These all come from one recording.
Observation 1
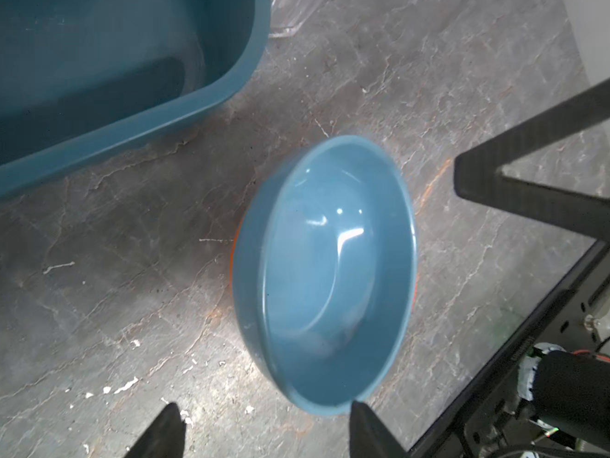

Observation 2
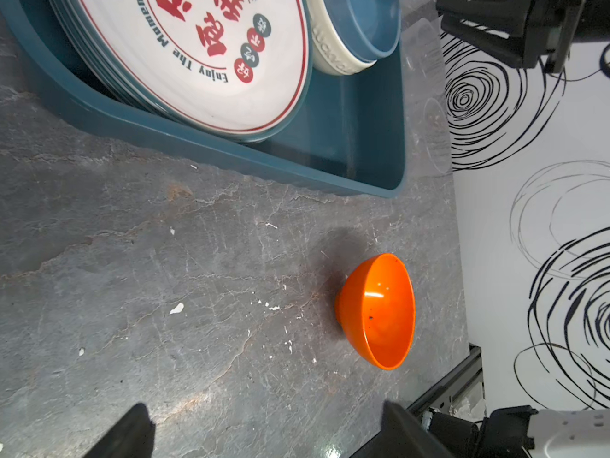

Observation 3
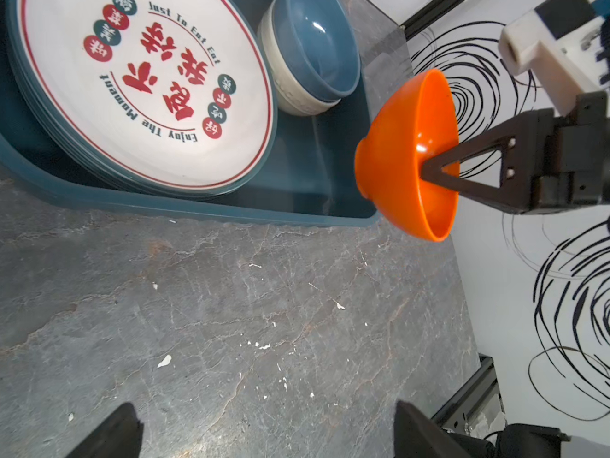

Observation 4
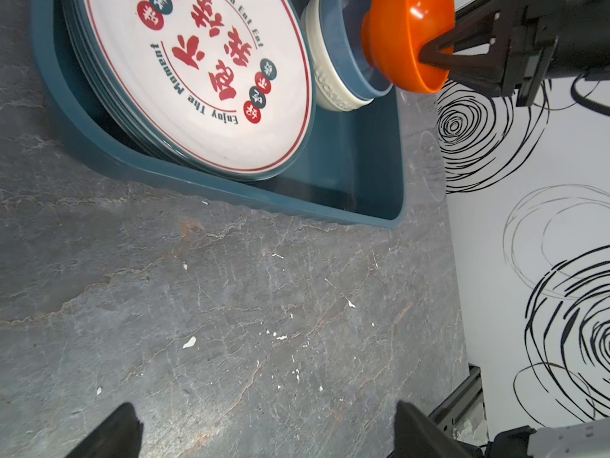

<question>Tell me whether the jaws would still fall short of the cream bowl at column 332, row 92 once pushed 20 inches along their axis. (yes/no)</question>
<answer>No</answer>
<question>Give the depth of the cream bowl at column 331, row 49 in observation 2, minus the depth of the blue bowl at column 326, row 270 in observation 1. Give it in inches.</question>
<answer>4.0</answer>
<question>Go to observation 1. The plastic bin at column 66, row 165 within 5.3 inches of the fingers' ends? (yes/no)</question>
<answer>Yes</answer>
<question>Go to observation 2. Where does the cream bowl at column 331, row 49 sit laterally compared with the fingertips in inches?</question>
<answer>right by 2.5</answer>
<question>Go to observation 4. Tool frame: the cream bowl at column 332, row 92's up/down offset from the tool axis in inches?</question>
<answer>up by 2.8</answer>
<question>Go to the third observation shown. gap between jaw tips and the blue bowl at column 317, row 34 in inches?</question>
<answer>14.7</answer>
